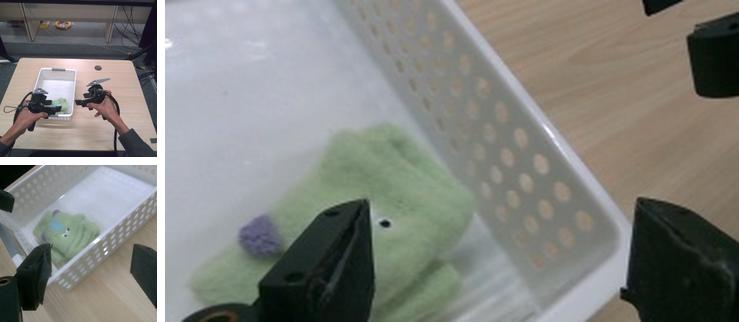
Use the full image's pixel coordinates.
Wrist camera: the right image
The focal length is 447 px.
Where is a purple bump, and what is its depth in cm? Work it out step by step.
Location: (260, 235)
Endpoints: (250, 222), (268, 257)
Size in the image = √((268 - 250)² + (257 - 222)²) = 39 px
Physical size ≈ 1.5 cm
Distance from the camera = focal length × physical size / size in the image = 447 × 1.5 / 39 = 17.2 cm
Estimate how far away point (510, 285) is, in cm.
23.4
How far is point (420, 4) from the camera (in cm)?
22.0
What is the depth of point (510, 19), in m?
0.33
